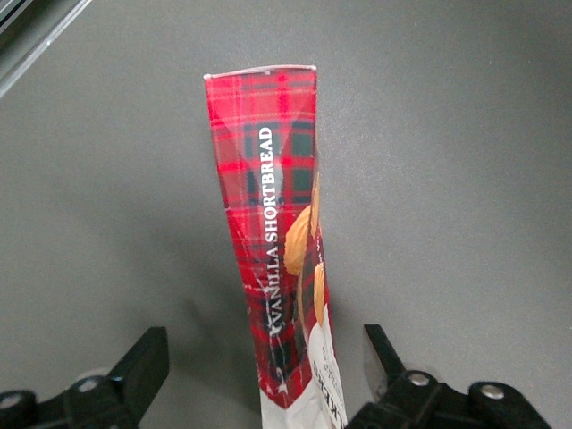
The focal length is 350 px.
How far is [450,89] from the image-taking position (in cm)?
22.7

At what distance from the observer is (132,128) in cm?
22.6

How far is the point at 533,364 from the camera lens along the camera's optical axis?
0.794 feet

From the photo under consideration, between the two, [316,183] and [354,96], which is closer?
[316,183]

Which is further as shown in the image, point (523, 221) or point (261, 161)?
point (523, 221)

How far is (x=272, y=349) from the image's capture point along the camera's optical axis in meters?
0.121

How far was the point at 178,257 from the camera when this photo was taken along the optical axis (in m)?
0.232

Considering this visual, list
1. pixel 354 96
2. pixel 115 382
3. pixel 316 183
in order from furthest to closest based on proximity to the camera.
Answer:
pixel 354 96, pixel 316 183, pixel 115 382

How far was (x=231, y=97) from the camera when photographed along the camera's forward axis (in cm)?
11.6

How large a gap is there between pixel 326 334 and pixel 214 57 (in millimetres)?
182

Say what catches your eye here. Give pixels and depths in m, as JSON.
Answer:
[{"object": "red cookie box", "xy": [273, 223], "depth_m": 0.118}]

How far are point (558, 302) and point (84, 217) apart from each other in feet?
1.077

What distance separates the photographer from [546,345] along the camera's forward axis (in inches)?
9.49

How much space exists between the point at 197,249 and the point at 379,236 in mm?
123

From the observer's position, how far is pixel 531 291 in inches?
9.37

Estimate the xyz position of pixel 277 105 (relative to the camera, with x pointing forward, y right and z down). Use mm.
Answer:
(116, -4, -38)

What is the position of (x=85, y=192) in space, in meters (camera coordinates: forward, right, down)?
(0.228, -0.135, -0.018)
